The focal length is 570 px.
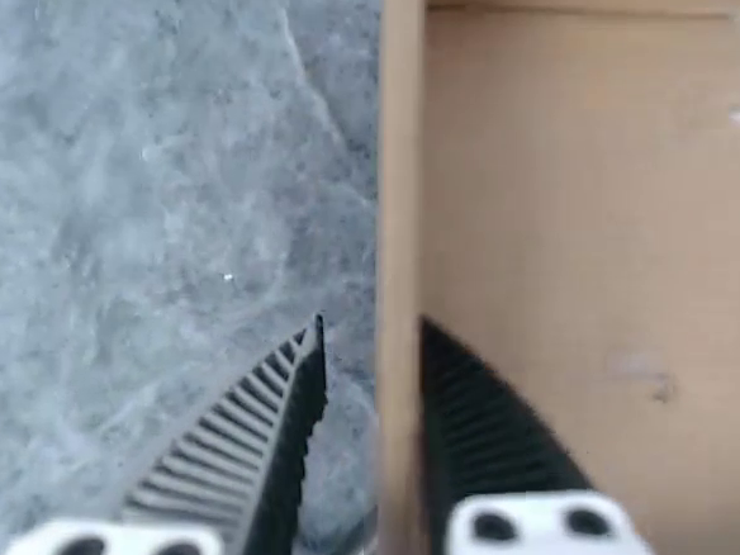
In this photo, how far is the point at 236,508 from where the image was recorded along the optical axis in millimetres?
81

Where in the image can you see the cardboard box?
(587, 221)

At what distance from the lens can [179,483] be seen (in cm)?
8.4

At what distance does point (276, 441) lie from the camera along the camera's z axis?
0.093 m

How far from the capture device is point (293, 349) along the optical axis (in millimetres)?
116

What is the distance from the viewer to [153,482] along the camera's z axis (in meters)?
0.084

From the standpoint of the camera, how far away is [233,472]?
0.087m

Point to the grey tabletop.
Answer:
(145, 157)
